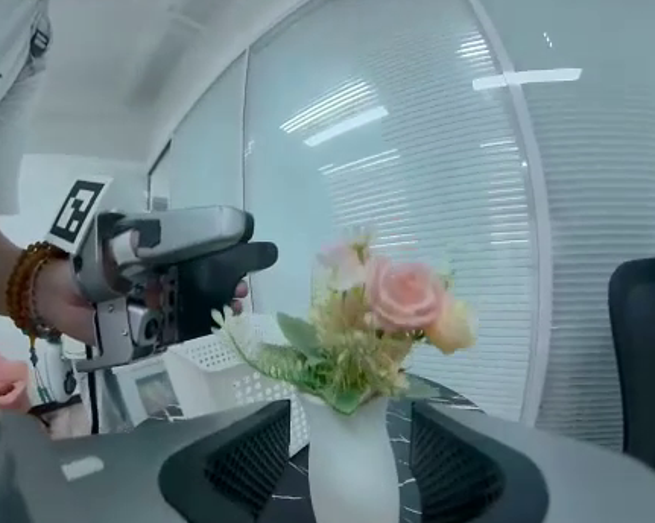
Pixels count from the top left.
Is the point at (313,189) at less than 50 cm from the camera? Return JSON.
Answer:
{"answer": false}
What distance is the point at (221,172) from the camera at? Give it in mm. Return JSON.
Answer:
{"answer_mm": 1268}
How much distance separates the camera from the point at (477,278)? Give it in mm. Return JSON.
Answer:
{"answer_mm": 528}
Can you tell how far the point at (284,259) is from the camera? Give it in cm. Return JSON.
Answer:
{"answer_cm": 95.7}
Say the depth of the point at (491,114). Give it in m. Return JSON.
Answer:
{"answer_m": 0.483}
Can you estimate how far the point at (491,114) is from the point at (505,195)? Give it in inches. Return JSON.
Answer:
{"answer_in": 9.1}
